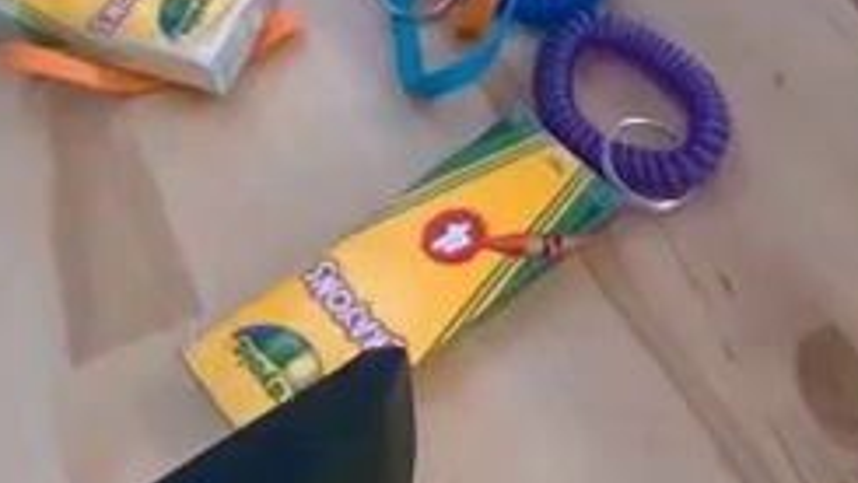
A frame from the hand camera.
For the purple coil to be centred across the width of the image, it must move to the left.
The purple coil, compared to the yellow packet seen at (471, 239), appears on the right side in the image.
